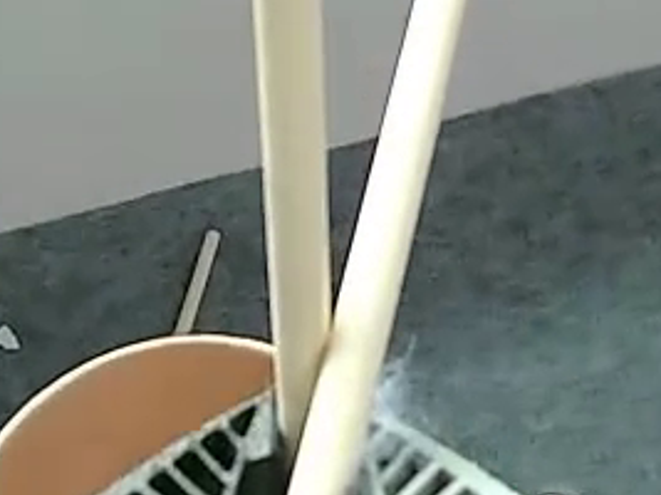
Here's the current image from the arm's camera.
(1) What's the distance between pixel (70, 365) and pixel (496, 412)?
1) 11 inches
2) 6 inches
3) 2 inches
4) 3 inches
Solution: 2
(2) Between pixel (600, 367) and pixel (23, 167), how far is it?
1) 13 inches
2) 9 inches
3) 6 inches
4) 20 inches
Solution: 2
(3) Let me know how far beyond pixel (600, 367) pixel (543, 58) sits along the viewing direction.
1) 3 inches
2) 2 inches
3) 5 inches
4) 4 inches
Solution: 1
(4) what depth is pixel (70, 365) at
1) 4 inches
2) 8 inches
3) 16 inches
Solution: 3
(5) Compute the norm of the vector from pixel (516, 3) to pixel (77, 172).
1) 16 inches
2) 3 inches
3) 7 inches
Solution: 3
